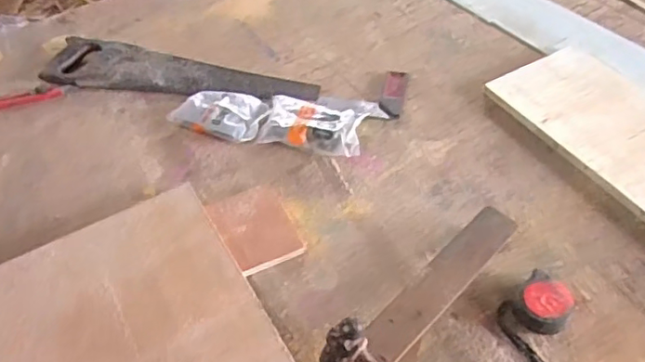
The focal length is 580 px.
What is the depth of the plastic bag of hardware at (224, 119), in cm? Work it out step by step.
Edge pixels: (174, 109), (257, 135)
Physical size ≈ 14.9 cm
Size in the image = √((257 − 174)² + (135 − 109)²) = 87 px
Distance = focal length × physical size ÷ size in the image = 580 × 14.9 ÷ 87 = 99.3 cm
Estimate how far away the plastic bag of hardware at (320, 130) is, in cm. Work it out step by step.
Edge pixels: (270, 107), (389, 118)
Physical size ≈ 19.9 cm
Size in the image = √((389 − 270)² + (118 − 107)²) = 120 px
Distance = focal length × physical size ÷ size in the image = 580 × 19.9 ÷ 120 = 96.2 cm
